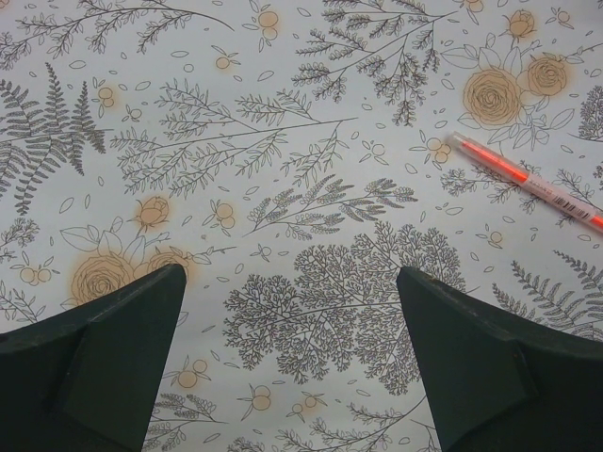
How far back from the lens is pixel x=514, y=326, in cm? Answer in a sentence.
The distance between the lens and pixel x=514, y=326 is 8.6 cm.
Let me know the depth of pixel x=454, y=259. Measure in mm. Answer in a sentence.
In camera coordinates, pixel x=454, y=259 has a depth of 236 mm.
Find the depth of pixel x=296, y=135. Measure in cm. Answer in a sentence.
From where the picture was taken, pixel x=296, y=135 is about 23.9 cm away.
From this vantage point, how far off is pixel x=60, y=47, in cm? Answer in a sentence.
Measured from the camera, pixel x=60, y=47 is 24.0 cm away.
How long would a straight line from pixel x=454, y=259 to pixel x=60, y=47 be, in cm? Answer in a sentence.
distance from pixel x=454, y=259 to pixel x=60, y=47 is roughly 29.2 cm
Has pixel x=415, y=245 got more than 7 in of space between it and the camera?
yes
